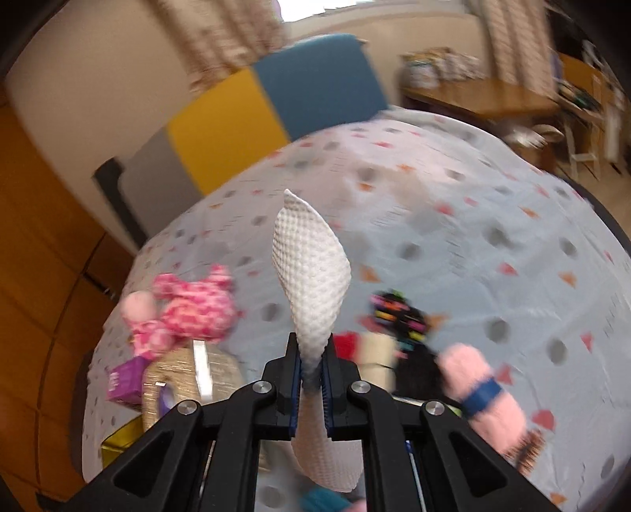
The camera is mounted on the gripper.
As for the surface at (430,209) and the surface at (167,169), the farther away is the surface at (167,169).
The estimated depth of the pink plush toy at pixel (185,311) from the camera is 33.1 cm.
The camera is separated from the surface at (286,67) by 58.0 cm.
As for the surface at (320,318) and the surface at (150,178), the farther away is the surface at (150,178).
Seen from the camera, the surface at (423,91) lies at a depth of 68.3 cm.
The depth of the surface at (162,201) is 84.4 cm.
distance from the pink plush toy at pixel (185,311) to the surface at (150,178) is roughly 79.8 cm
